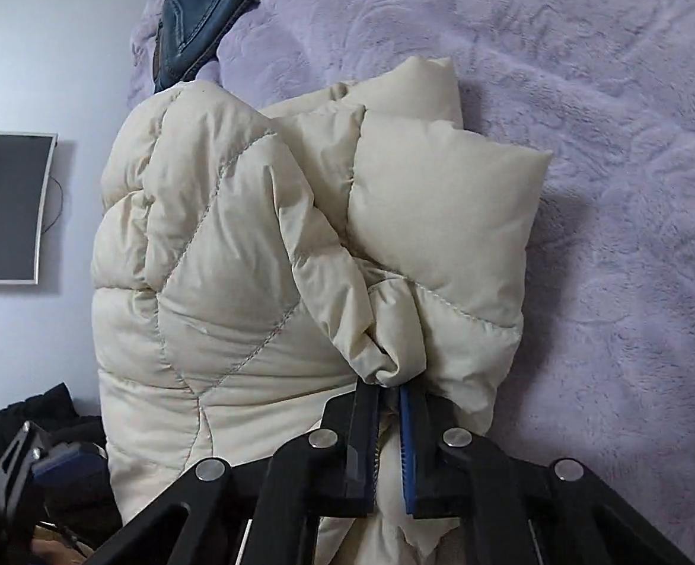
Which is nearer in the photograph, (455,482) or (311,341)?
(455,482)

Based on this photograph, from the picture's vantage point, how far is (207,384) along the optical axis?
134 mm

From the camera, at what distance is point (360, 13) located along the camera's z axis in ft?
0.55

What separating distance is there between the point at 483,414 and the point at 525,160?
7.6 centimetres

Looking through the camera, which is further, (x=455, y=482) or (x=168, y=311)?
(x=168, y=311)

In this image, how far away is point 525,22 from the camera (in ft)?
0.35

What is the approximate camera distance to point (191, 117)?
0.378ft

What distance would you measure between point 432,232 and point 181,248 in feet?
0.28

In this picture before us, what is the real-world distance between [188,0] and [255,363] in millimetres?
414

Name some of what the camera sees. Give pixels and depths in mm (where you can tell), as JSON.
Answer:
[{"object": "jacket", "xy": [230, 251], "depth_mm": 111}, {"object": "bedspread", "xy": [663, 139], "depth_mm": 77}, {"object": "monitor", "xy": [11, 210]}]

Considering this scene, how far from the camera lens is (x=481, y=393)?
10.0 cm

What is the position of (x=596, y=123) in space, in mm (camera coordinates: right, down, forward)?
(84, -55, 94)

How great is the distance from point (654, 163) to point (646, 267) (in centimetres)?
3.4

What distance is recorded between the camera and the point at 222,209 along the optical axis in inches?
4.37

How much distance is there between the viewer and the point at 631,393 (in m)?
0.09

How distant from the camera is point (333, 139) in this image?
12.1 cm

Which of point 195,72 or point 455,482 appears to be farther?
point 195,72

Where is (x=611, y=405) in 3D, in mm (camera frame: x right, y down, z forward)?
(85, 41, 91)
